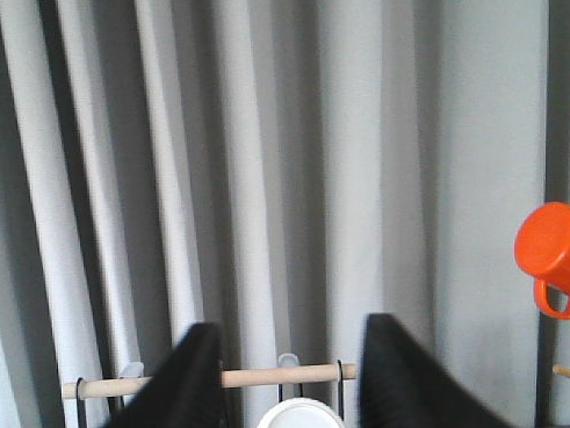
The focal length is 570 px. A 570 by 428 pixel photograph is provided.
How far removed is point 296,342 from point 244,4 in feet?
1.219

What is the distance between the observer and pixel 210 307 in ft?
2.039

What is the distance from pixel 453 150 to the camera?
1.964ft

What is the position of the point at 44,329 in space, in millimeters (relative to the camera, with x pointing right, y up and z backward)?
(-264, -128, -642)

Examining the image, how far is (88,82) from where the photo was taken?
53.1 centimetres

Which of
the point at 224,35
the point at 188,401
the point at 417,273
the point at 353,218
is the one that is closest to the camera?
the point at 188,401

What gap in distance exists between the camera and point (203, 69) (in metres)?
0.568

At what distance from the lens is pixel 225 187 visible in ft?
1.945

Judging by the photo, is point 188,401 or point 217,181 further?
point 217,181

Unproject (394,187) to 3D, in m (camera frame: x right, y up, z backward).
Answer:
(0.115, 0.028, -0.594)

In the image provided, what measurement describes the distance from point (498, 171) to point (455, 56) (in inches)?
5.00

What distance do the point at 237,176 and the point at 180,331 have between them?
0.583ft

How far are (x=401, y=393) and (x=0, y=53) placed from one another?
0.587 meters

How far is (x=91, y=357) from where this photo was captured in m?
0.616

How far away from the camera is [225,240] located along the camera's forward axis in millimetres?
613

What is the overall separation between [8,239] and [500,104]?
0.518m

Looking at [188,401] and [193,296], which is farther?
[193,296]

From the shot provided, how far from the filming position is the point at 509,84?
0.561m

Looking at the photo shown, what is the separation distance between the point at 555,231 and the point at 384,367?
0.406 meters

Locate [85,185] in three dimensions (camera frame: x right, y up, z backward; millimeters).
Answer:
(-198, 29, -576)

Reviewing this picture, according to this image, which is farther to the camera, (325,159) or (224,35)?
(325,159)

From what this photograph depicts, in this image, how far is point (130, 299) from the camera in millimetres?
601

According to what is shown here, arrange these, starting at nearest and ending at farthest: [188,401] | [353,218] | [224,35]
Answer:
[188,401], [224,35], [353,218]
